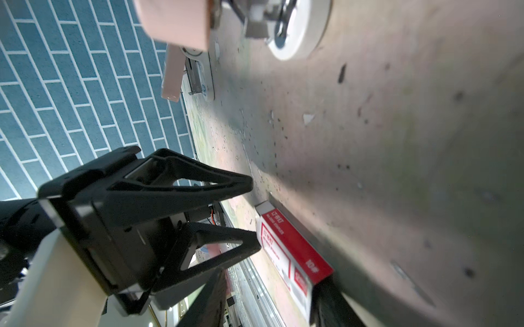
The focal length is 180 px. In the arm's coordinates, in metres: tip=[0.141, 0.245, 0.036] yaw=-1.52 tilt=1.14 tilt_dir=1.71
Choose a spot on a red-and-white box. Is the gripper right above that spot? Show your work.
Red-and-white box: at (303, 268)
Going straight down, the gripper lands at: (282, 267)
Error right in the image ≈ 0.012 m
Error up in the image ≈ 0.014 m
Image right, in the arm's axes = (cos(yaw), sin(yaw)) = (cos(-1.52), sin(-1.52)) = (0.051, -0.999)
Image up, in the arm's axes = (-sin(yaw), cos(yaw)) = (0.999, 0.051)
Move = error right × image right + error up × image up = 0.012 × (0.051, -0.999) + 0.014 × (0.999, 0.051) = (0.015, -0.011) m
Target = tip + move = (0.141, 0.245) + (0.015, -0.011) = (0.156, 0.234) m
Distance to move = √(0.015² + (-0.011)²) = 0.019 m
Lined up (within 0.02 m)? 0.019 < 0.02, so yes
